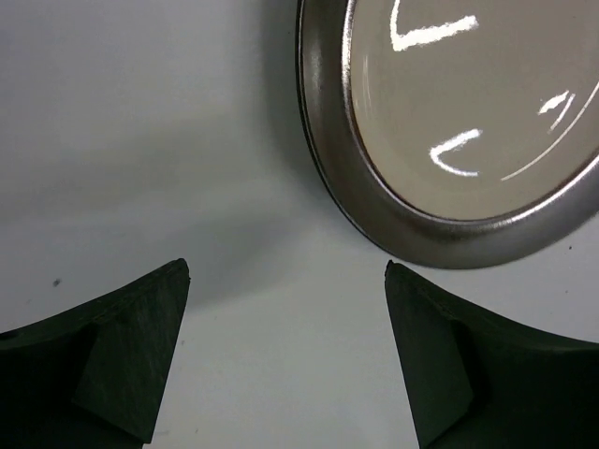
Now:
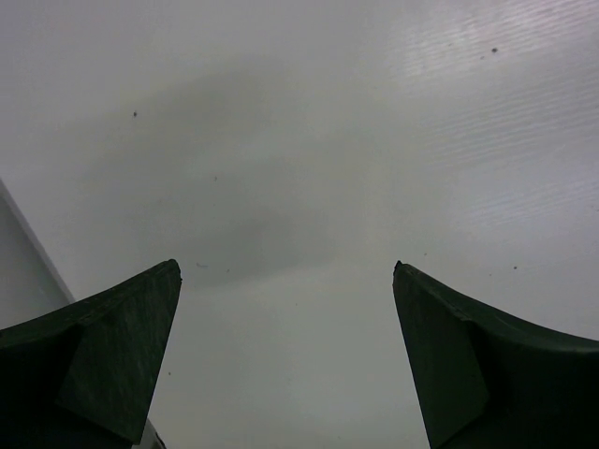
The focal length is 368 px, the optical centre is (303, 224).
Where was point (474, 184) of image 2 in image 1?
hidden
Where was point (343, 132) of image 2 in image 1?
[346, 278]
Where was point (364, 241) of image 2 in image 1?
[358, 374]
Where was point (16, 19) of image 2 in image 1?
out of view
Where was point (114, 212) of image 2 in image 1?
hidden
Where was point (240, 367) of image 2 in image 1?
out of view
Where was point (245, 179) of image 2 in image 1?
[227, 338]
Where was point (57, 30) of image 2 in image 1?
out of view
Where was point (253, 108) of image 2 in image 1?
[241, 263]
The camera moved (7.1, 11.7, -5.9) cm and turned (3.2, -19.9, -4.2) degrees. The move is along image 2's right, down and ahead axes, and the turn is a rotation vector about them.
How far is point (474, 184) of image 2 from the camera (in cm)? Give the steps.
Match in image 1: hidden, so can't triangulate
Estimated depth ≈ 26.7 cm
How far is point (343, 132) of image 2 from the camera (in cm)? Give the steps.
Match in image 1: (346, 278)
Lens distortion: small
With the camera's turn undone = (346, 278) rotated by (-3.2, 19.9, 4.2) degrees = (483, 315)
Disparity in y = 315 - 132 = 183 px
Pixels from centre = 315 - 224 = 91 px
Depth = (focal length · move down - pixels from centre · move ahead) / disparity = (368 · 11.7 - 91 · (-5.9)) / 183 = (4305.6 - (-536.9)) / 183 = 4842.5 / 183 = 26.5 cm
